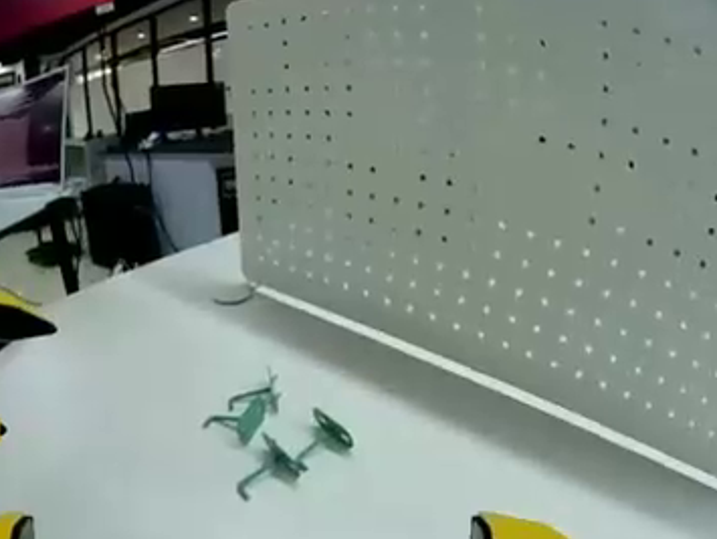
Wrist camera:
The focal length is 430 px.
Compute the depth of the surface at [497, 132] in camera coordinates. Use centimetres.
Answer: Somewhere near 32.4 centimetres.
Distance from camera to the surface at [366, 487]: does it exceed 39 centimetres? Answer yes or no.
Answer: no
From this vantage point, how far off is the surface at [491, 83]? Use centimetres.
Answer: Its depth is about 31.2 centimetres.
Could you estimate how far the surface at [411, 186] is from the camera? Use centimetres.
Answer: That's 38.5 centimetres.
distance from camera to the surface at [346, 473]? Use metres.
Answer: Approximately 0.282 metres.
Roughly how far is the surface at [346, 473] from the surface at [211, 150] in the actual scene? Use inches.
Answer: About 89.0 inches, straight-line.
